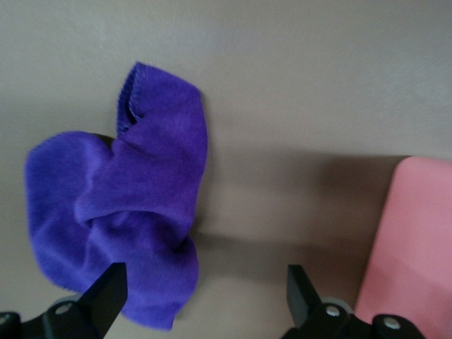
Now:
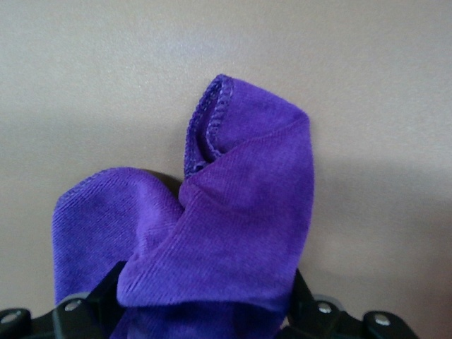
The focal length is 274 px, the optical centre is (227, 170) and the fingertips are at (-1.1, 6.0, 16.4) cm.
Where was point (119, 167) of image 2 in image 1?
[71, 129]
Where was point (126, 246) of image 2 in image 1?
[81, 188]
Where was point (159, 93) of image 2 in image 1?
[97, 74]
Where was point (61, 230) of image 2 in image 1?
[32, 175]
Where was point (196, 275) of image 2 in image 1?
[123, 193]
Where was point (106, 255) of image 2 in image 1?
[66, 195]
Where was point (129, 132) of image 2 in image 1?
[77, 103]
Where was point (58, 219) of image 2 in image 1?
[28, 166]
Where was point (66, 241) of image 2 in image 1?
[35, 183]
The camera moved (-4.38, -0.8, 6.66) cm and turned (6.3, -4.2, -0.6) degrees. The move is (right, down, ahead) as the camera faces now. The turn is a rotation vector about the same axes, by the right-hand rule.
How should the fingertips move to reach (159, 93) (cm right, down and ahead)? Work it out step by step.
Match in image 1: (97, 74)
Lens distortion: small
With the camera's turn undone = (97, 74) rotated by (-6.3, 4.2, 0.6) degrees = (125, 108)
Shift in x = 125 - 159 = -34 px
Pixels from centre = 125 - 227 = -102 px
Depth = (focal length · move right - pixels from centre · move ahead) / shift = (274 · (-4.38) - (-102) · 6.66) / (-34) = (-1200.12 - (-679.32)) / (-34) = -520.8 / (-34) = 15.3 cm
Right of the camera = (x - centre x) · depth / focal length = (159 - 227) · 15.3 / 274 = -3.8 cm
Down from the camera = (y - centre y) · depth / focal length = (93 - 170) · 15.3 / 274 = -4.3 cm
From the fingertips = (right, down, depth) - fingertips = (-3.8, -4.3, 15.3) - (-1.1, 6.0, 16.4) = (-2.7, -10.3, -1.1) cm
Between the fingers? no
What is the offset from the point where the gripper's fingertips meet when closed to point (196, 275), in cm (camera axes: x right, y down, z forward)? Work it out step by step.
Match in image 1: (123, 193)
Lens distortion: small
With the camera's turn undone = (123, 193) rotated by (-6.3, 4.2, 0.6) degrees = (144, 222)
Shift in y = 222 - 275 = -53 px
Pixels from centre = 222 - 170 = 52 px
Depth = (focal length · move down - pixels from centre · move ahead) / shift = (274 · (-0.8) - 52 · 6.66) / (-53) = (-219.2 - 346.32) / (-53) = -565.52 / (-53) = 10.7 cm
Right of the camera = (x - centre x) · depth / focal length = (196 - 227) · 10.7 / 274 = -1.2 cm
Down from the camera = (y - centre y) · depth / focal length = (275 - 170) · 10.7 / 274 = 4.1 cm
From the fingertips = (right, down, depth) - fingertips = (-1.2, 4.1, 10.7) - (-1.1, 6.0, 16.4) = (-0.1, -1.9, -5.7) cm
Between the fingers? no
